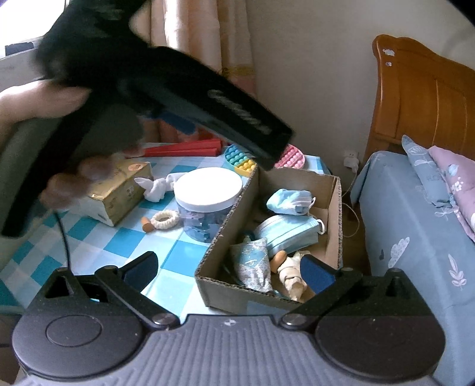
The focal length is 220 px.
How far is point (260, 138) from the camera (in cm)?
9.6
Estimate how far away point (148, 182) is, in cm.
37.8
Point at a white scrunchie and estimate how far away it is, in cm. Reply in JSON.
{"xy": [165, 220], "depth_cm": 35.8}
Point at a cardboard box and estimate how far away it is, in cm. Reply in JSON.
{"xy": [337, 208], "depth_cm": 26.4}
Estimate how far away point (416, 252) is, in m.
0.443
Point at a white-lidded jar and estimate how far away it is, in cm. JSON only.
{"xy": [208, 193], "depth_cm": 29.7}
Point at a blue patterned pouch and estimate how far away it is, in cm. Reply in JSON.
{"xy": [252, 264], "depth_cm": 24.0}
